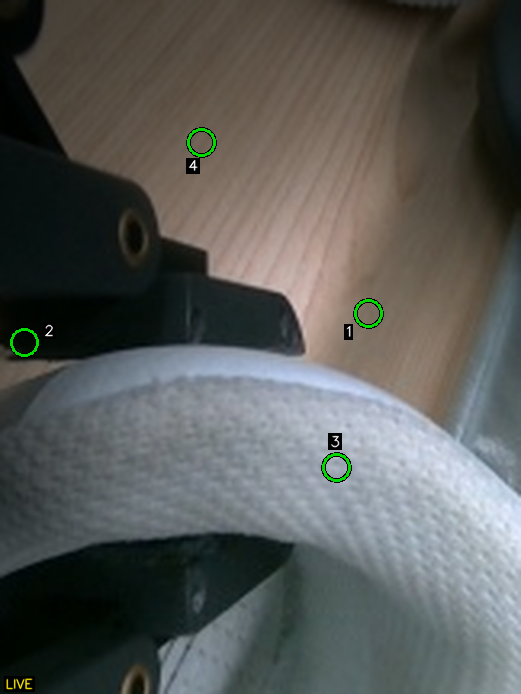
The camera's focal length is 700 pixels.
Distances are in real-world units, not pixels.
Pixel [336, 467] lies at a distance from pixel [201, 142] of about 13.1 cm.
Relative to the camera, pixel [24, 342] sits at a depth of 8.0 cm.
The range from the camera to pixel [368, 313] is 18.5 cm.
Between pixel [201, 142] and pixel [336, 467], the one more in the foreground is pixel [336, 467].
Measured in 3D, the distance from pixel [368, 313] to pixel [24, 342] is 12.0 cm.
